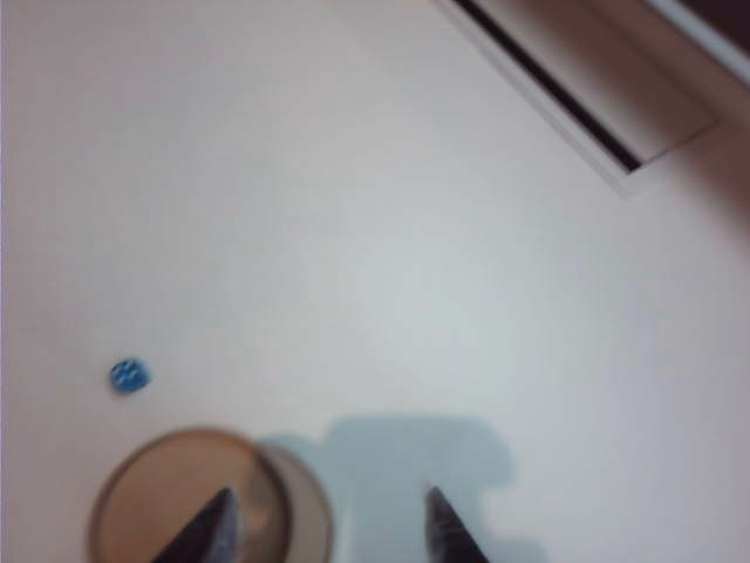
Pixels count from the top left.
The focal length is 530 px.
1. How far to go forward till I'm level with the blue die? [meters] Tell me briefly.
To be level with the blue die, the gripper must still advance 0.113 m.
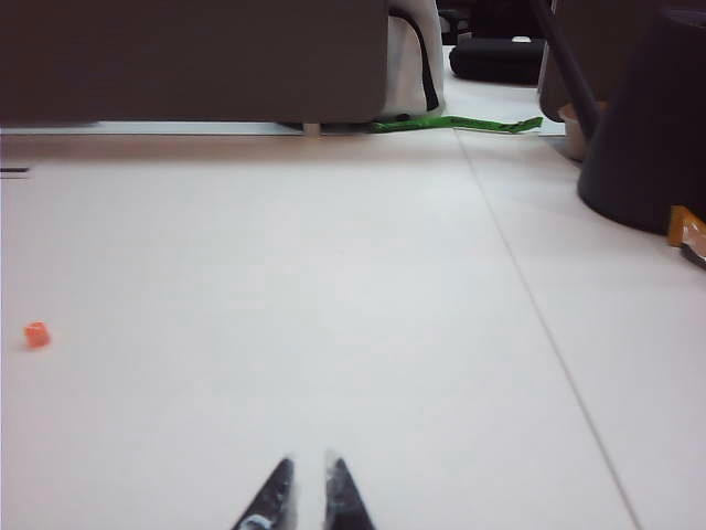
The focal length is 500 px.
2. How far to go forward till I'm level with the orange dice? [meters] Tell me briefly.
To be level with the orange dice, the gripper must still advance 0.188 m.
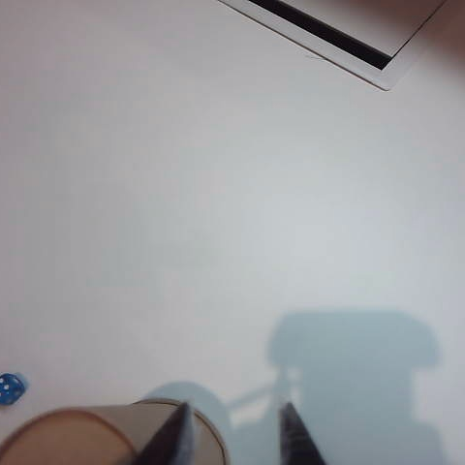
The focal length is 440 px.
3. How far to go forward till I'm level with the blue die? [meters] Tell me briefly.
To be level with the blue die, the gripper must still advance 0.082 m.
